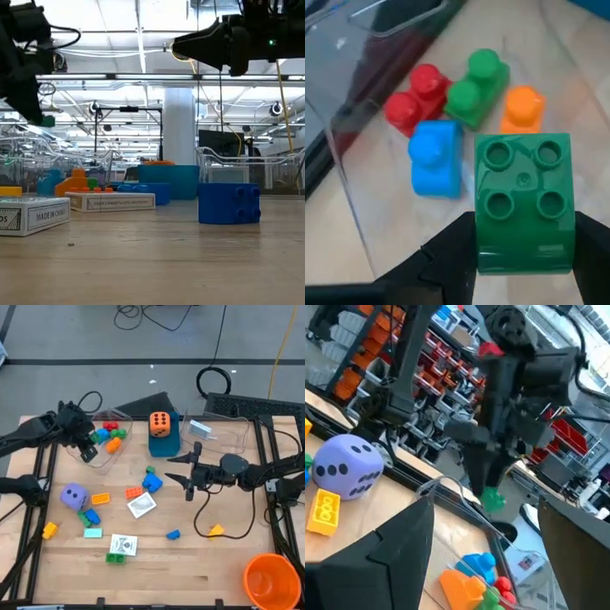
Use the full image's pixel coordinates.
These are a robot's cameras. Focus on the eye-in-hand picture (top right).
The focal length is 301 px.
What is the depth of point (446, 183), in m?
0.230
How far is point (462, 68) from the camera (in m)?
0.289
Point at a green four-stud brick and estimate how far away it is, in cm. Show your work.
Location: (524, 200)
Edges: (522, 134), (526, 274)
Size in the image = sqrt((526 - 522)^2 + (274 - 134)^2) = 140 px
Physical size: about 4.4 cm
Distance from the camera = focal length * physical size / size in the image = 301 * 4.4 / 140 = 9.5 cm
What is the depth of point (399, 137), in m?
0.280
